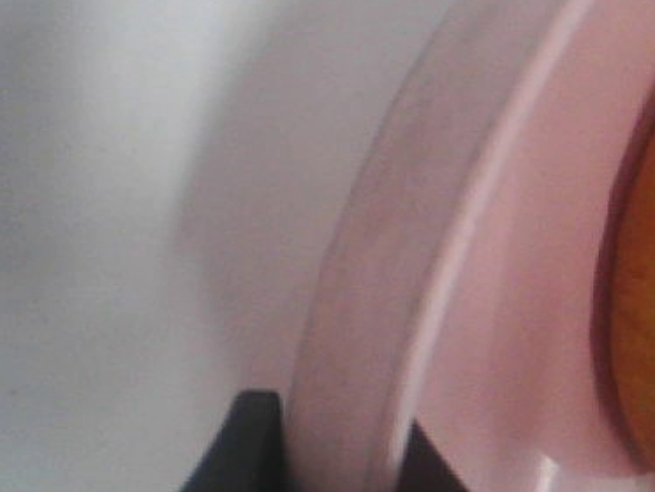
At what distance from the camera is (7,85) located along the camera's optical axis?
5.43 inches

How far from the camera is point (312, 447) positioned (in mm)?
90

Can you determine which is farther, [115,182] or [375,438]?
[115,182]

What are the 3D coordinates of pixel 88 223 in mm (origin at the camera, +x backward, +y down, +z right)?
(-150, -4, -41)

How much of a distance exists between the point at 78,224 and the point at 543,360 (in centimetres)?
8.1

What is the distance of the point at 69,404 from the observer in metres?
0.15

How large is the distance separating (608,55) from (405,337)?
0.08 metres

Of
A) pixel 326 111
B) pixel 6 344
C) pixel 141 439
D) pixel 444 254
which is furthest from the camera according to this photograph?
pixel 326 111

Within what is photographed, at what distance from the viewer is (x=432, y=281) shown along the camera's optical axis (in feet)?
0.27

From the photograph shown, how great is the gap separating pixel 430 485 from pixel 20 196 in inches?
3.33

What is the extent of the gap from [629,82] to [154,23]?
82 mm

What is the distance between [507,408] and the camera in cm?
14.3

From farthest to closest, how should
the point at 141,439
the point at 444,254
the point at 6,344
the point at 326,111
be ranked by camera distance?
the point at 326,111
the point at 141,439
the point at 6,344
the point at 444,254

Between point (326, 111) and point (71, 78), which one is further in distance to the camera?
point (326, 111)

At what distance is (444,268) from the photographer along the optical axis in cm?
8.1

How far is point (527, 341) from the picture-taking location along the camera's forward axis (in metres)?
0.14

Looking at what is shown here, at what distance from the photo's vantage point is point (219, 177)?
170mm

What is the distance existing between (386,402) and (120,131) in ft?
0.29

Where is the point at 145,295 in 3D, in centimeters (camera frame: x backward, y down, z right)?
(-16.0, 0.9, -3.3)

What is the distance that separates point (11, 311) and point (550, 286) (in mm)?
88

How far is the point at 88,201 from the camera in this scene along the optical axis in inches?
5.91

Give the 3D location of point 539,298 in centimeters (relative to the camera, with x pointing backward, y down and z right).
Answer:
(-14.5, 0.9, 3.5)

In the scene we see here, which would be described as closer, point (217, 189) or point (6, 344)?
point (6, 344)
